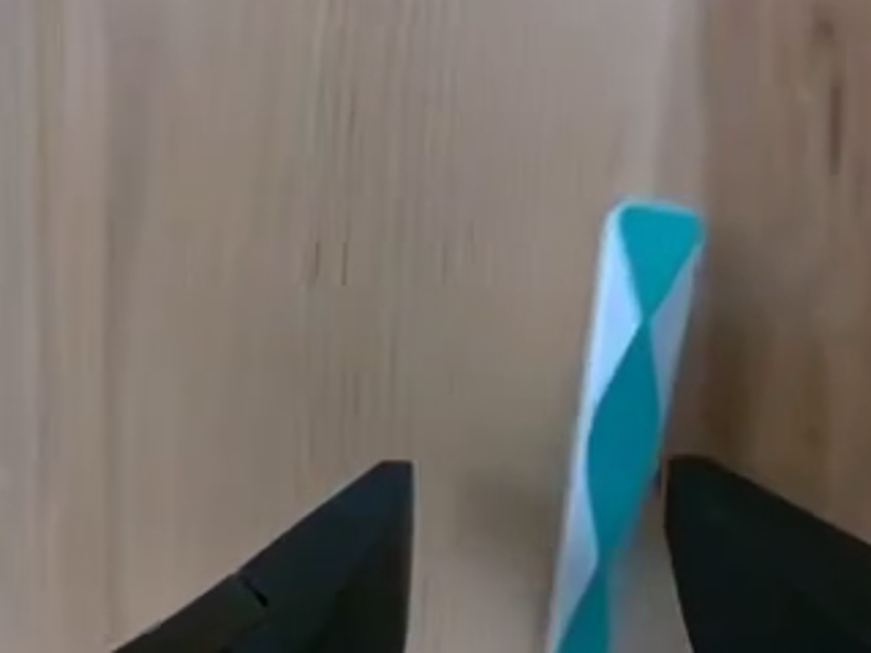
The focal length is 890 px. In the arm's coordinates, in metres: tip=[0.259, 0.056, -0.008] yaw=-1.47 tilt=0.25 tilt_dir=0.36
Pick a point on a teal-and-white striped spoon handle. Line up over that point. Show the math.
Teal-and-white striped spoon handle: pixel (616, 463)
Spot straight below the gripper: (552, 501)
Offset right in the picture ≈ 0.007 m
Offset up in the picture ≈ 0.006 m
Picture right, in the arm's axes = (cos(yaw), sin(yaw)) = (cos(-1.47), sin(-1.47)) = (0.101, -0.995)
Picture up, in the arm's axes = (-sin(yaw), cos(yaw)) = (0.995, 0.101)
Move = offset right × picture right + offset up × picture up = 0.007 × (0.101, -0.995) + 0.006 × (0.995, 0.101) = (0.007, -0.006) m
New position = tip + move = (0.259, 0.056) + (0.007, -0.006) = (0.266, 0.050) m
Length of the move = √(0.007² + (-0.006)²) = 0.009 m
Lined up before moving (within 0.02 m)? 0.009 < 0.02, so yes
